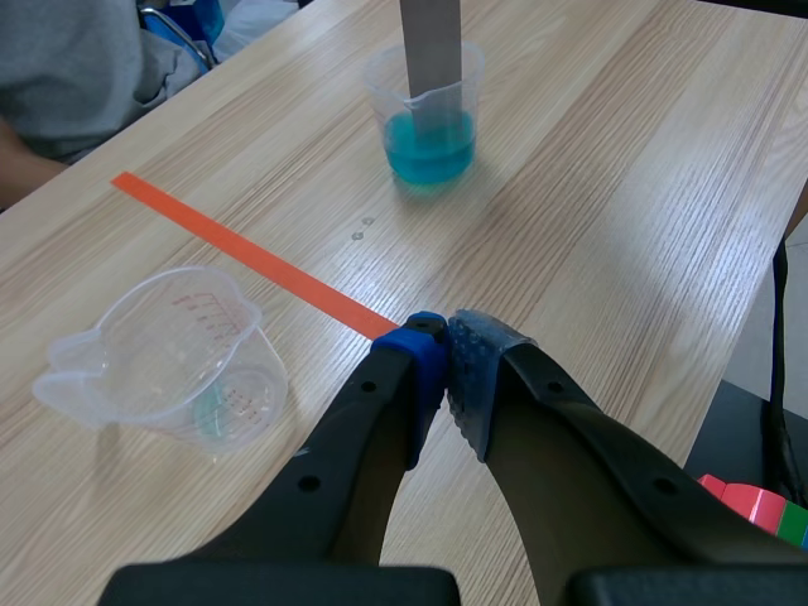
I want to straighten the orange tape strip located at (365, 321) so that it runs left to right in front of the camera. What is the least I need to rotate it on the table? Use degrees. 36
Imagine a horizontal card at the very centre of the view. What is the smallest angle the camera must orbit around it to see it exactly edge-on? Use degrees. 54
